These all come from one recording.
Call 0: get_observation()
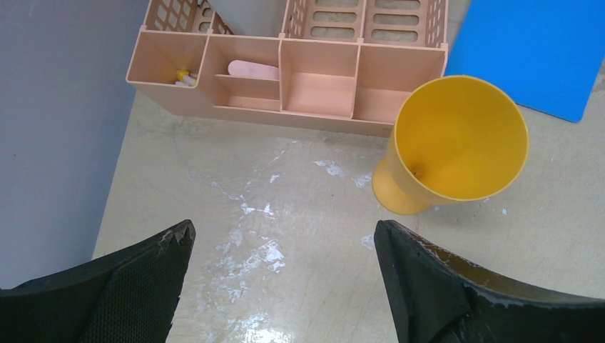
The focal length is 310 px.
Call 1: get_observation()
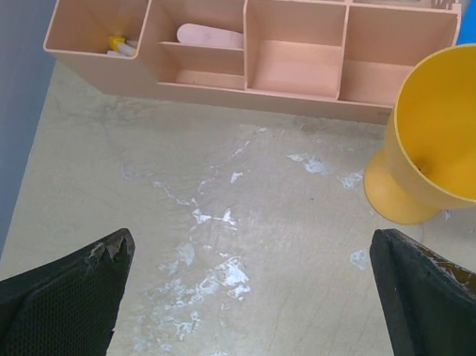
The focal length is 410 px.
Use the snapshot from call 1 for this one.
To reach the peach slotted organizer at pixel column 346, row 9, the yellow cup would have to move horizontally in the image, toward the left.
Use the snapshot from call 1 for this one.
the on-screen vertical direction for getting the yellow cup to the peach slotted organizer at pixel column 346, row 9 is up
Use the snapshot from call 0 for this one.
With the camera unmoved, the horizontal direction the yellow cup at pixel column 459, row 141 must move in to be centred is left.
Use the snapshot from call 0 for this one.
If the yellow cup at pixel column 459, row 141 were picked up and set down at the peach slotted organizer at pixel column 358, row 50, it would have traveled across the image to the left.
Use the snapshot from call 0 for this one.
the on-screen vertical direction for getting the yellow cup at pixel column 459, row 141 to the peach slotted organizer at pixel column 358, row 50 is up
